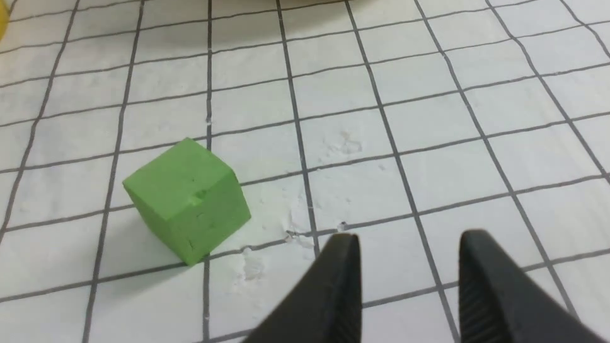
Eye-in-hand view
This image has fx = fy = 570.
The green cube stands 1.4 inches high.
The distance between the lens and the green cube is 9.3 inches.
